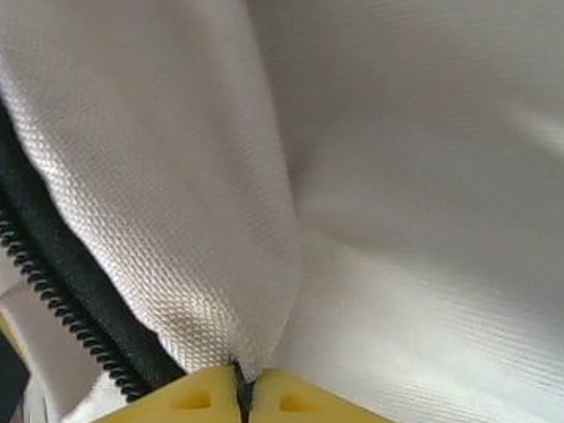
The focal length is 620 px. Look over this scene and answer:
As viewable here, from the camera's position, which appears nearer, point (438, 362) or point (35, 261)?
point (35, 261)

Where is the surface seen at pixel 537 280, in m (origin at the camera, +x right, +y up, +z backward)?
(0.054, -0.014, -0.135)

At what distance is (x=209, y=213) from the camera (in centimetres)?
11.0

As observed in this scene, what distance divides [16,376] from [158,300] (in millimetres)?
226

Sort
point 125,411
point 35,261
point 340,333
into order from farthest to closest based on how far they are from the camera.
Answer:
point 340,333, point 35,261, point 125,411

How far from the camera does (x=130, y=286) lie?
0.10 meters

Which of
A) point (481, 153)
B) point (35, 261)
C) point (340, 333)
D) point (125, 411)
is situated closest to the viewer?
point (125, 411)

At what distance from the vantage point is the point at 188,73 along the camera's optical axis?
0.12 meters

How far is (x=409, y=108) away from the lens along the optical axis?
5.65 inches

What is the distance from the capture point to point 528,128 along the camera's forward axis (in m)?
0.13

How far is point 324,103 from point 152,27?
0.169 ft

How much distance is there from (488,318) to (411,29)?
0.07 meters

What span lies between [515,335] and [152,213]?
0.288 ft

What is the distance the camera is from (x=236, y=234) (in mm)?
112

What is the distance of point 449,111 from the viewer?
0.451 feet

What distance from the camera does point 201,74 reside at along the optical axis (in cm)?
12.5

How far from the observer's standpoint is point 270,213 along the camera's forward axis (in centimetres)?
12.0

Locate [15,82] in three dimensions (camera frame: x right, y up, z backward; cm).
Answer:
(-4.4, 2.1, -9.8)

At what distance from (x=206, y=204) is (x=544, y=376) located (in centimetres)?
8.6

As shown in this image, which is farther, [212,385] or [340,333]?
[340,333]

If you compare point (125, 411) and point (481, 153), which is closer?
point (125, 411)

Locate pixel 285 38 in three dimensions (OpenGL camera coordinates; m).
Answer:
(0.001, 0.045, -0.158)
